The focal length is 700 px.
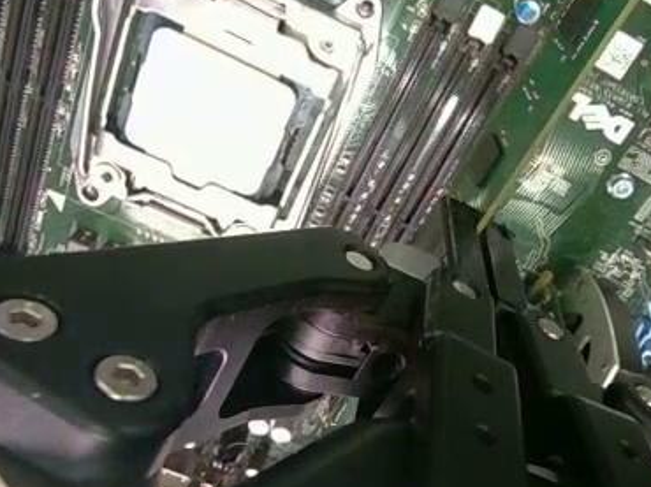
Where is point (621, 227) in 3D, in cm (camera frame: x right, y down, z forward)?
(9.5, -0.5, 21.5)

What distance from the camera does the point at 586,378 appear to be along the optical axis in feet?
0.37

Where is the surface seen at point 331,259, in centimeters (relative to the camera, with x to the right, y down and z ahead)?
(0.1, 0.3, 11.3)

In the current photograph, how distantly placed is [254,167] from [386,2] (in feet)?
0.21

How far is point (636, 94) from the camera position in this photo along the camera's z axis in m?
0.19

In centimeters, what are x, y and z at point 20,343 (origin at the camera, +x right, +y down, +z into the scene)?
(-3.0, 1.0, 7.3)

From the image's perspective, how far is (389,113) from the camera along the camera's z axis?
0.683 feet

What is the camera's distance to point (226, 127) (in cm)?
21.3

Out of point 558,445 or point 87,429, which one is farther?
point 558,445

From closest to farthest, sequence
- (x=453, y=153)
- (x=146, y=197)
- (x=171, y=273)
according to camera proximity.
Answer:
(x=171, y=273) → (x=453, y=153) → (x=146, y=197)

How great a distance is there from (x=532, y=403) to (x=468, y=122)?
117mm

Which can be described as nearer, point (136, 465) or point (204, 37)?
point (136, 465)

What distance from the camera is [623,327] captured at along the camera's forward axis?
176mm

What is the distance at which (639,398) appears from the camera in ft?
0.37

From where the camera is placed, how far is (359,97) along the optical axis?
8.14 inches

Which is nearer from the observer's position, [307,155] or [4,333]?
[4,333]

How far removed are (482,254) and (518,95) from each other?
7.1 centimetres

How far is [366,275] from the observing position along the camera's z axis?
4.53 inches

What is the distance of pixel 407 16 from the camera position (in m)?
0.20

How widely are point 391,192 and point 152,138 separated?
0.243 feet

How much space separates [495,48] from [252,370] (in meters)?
0.12

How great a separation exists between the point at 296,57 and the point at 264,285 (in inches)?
4.61

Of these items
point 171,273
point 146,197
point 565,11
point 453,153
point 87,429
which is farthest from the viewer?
point 146,197
